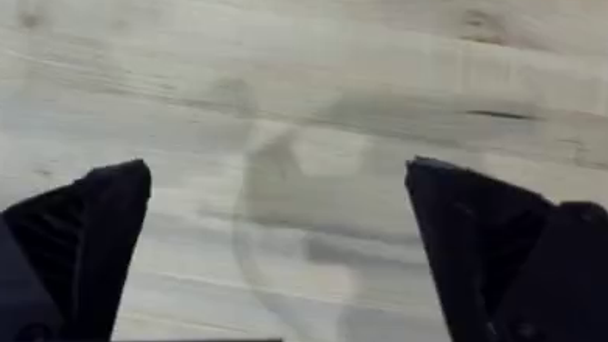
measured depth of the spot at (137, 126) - 475 millimetres.
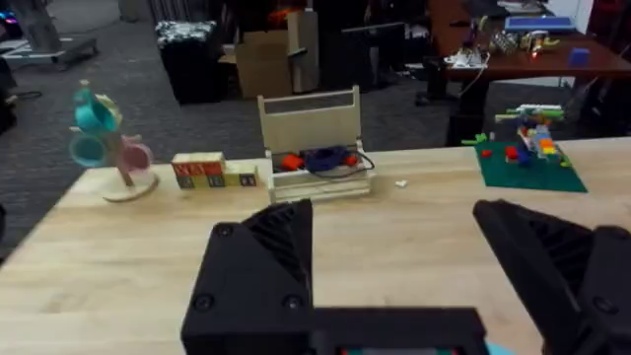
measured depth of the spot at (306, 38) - 3149 millimetres.
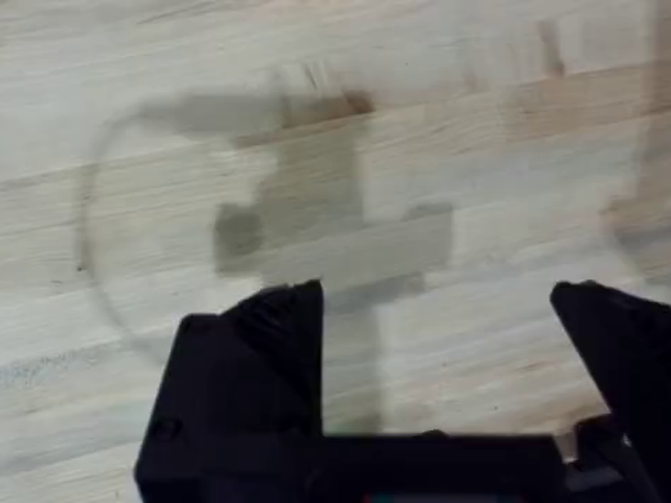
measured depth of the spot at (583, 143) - 442 millimetres.
